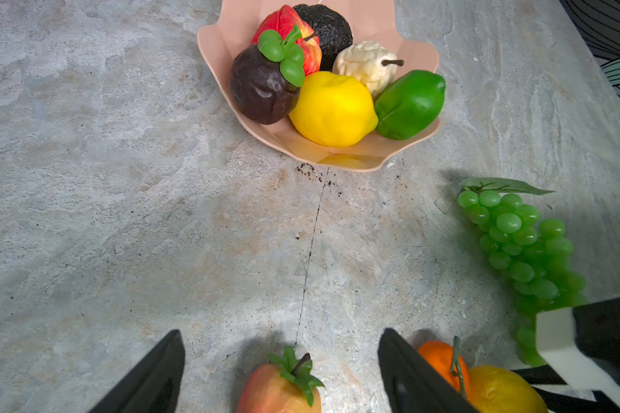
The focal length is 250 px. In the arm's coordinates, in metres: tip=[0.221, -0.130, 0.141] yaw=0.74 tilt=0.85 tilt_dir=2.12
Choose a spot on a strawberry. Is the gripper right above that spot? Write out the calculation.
Strawberry: pixel (278, 389)
Going straight down, the gripper lands at: (246, 316)
Offset right in the image: about 0.019 m
Offset up in the image: about -0.039 m
Image right, in the arm's axes = (cos(yaw), sin(yaw)) = (cos(0.74), sin(0.74)) = (0.738, 0.674)
Image up, in the arm's axes = (-sin(yaw), cos(yaw)) = (-0.674, 0.738)
Move = offset right * image right + offset up * image up = 0.019 * (0.738, 0.674) + (-0.039) * (-0.674, 0.738) = (0.040, -0.016) m
New position = tip + move = (0.221, -0.130) + (0.040, -0.016) = (0.261, -0.146) m
Distance to move = sqrt(0.040^2 + (-0.016)^2) = 0.043 m
Lined up (within 0.02 m)? 0.043 >= 0.02, so no
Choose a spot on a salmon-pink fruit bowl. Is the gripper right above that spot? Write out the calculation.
Salmon-pink fruit bowl: pixel (366, 12)
Going straight down, the gripper lands at: (246, 316)
Offset right in the image: about 0.129 m
Offset up in the image: about 0.322 m
Image right, in the arm's axes = (cos(yaw), sin(yaw)) = (cos(0.74), sin(0.74)) = (0.738, 0.674)
Image up, in the arm's axes = (-sin(yaw), cos(yaw)) = (-0.674, 0.738)
Move = offset right * image right + offset up * image up = 0.129 * (0.738, 0.674) + 0.322 * (-0.674, 0.738) = (-0.122, 0.325) m
New position = tip + move = (0.221, -0.130) + (-0.122, 0.325) = (0.099, 0.195) m
Distance to move = sqrt((-0.122)^2 + 0.325^2) = 0.347 m
Lined up (within 0.02 m)? 0.347 >= 0.02, so no
